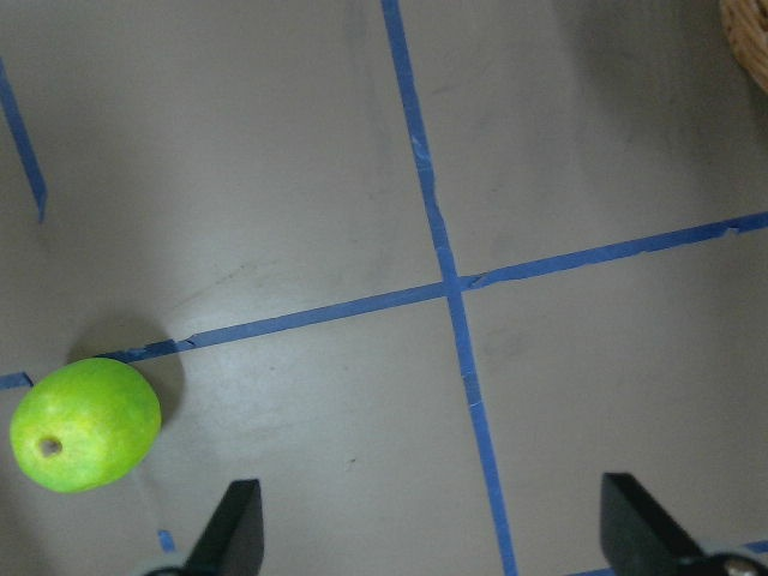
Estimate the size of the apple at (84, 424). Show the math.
Actual size ≈ 7.6 cm
Opposite edges: (57, 370), (112, 480)
Size in the image = √((112 - 57)² + (480 - 370)²) = 123 px
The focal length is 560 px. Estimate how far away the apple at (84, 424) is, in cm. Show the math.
Distance = focal length × actual size / size in the image = 560 × 7.6 / 123 = 34.6 cm
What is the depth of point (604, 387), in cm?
37.4
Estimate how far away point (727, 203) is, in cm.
34.2
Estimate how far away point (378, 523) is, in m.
0.406
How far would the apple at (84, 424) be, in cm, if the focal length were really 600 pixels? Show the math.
Distance = focal length × actual size / size in the image = 600 × 7.6 / 123 = 37.1 cm
